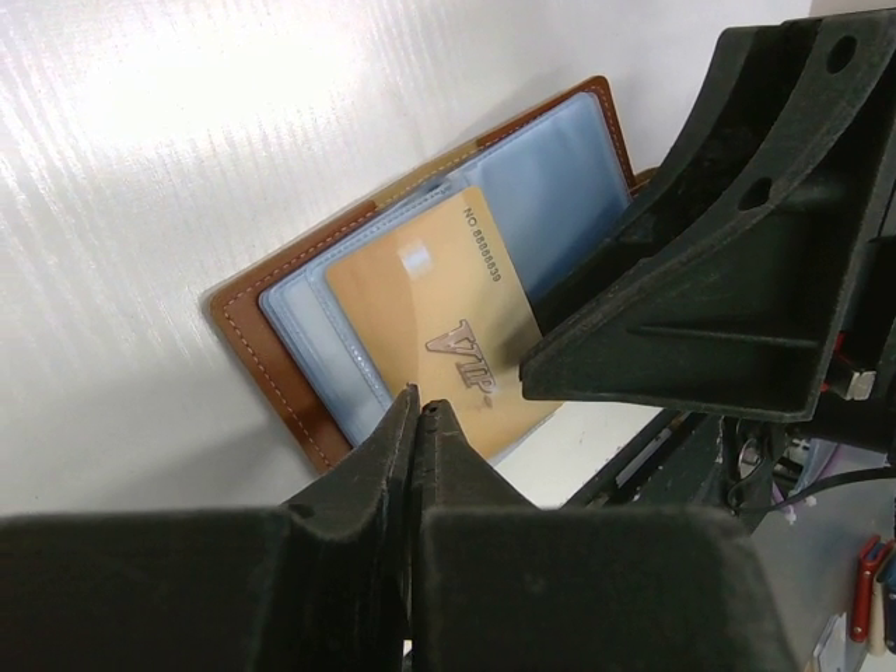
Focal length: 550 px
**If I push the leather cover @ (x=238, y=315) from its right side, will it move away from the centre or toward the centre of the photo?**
away from the centre

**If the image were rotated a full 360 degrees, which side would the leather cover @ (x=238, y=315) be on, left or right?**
left

